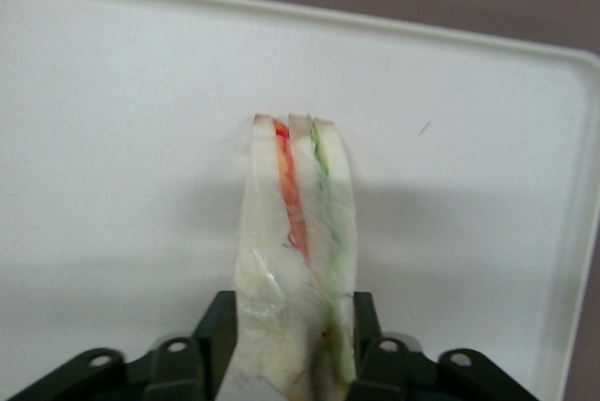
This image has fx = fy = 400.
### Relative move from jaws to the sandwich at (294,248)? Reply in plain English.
My fingers reach the sandwich at (294,248) once I move 0.2 centimetres to the left, 1.9 centimetres up and 2.1 centimetres forward.

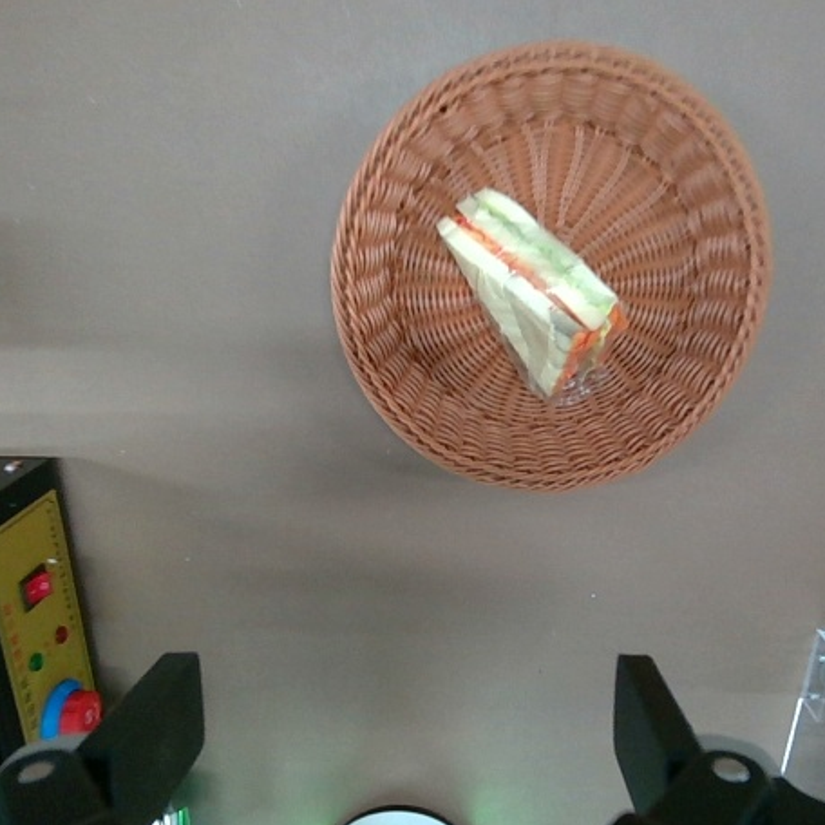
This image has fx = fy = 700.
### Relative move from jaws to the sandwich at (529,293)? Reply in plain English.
My fingers reach the sandwich at (529,293) once I move 5.1 centimetres to the right, 9.5 centimetres up and 27.2 centimetres forward.

